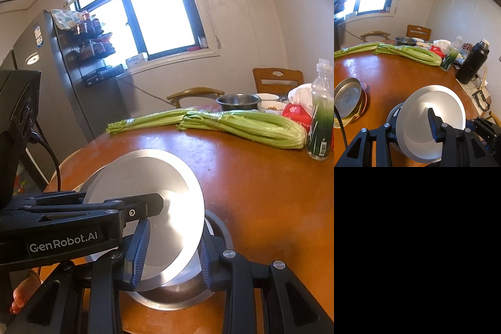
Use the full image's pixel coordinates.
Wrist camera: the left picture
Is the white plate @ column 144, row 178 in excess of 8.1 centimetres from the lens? Yes.
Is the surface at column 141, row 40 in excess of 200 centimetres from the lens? No.
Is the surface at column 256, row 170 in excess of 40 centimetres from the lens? No.
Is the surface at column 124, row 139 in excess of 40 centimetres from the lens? Yes.
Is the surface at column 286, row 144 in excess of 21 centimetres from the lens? Yes.
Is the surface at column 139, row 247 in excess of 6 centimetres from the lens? Yes.
